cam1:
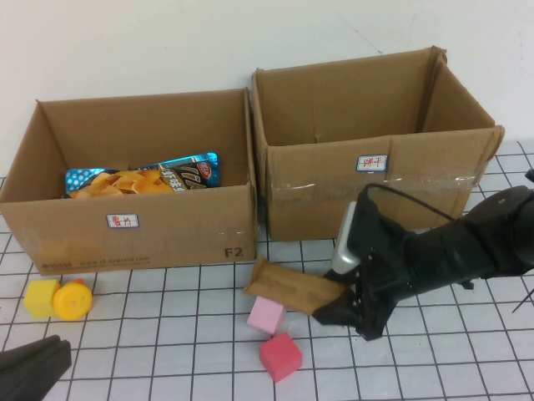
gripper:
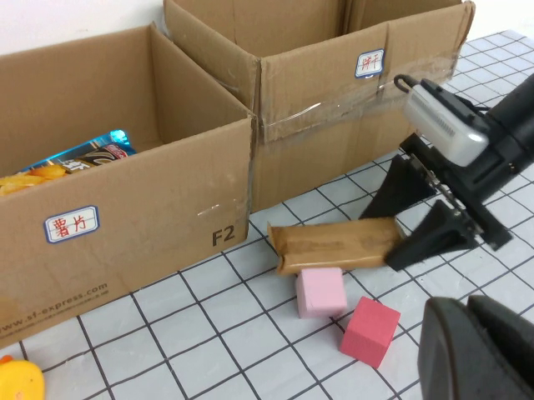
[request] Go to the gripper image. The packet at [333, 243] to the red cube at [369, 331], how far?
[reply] Just about 9.0 centimetres.
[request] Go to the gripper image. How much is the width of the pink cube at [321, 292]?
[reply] About 4.3 centimetres.
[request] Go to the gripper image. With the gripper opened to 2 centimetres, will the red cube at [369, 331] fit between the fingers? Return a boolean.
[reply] False
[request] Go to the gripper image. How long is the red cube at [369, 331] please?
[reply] I'd say 4.9 centimetres.
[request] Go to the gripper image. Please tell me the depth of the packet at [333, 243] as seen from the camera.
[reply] Its depth is about 46.0 centimetres.
